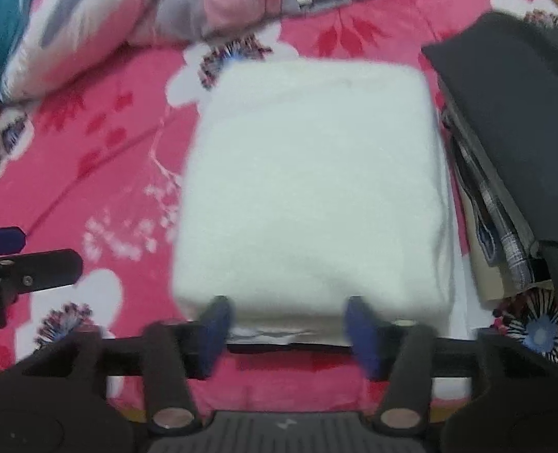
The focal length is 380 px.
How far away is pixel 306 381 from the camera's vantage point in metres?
0.411

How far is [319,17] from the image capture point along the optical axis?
0.649 meters

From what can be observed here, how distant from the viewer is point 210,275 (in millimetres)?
304

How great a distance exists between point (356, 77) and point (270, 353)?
0.319m

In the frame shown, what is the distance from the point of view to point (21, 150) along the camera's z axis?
74.2cm

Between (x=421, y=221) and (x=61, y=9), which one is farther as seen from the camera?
(x=61, y=9)

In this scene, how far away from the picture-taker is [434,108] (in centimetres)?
33.5

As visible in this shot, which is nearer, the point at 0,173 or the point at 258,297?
the point at 258,297

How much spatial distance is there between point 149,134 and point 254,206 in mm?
402

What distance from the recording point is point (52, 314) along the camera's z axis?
0.525m

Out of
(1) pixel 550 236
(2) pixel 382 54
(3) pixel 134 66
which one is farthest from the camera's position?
(3) pixel 134 66

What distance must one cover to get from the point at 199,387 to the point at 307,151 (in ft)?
1.019

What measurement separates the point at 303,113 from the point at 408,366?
320 millimetres

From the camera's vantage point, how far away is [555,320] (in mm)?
355

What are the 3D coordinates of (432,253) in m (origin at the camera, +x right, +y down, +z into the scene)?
(0.110, 0.020, 0.261)

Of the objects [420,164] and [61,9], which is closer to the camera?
[420,164]

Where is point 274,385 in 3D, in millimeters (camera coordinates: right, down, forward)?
(-6, 182, 418)

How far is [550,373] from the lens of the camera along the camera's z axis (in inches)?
2.50

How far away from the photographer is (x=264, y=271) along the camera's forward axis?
0.962ft

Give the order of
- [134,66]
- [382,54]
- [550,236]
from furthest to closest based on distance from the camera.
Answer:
[134,66] → [382,54] → [550,236]

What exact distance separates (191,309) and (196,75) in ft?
1.628

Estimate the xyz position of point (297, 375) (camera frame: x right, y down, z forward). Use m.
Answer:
(0.021, 0.168, 0.414)

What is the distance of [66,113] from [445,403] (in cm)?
88.3
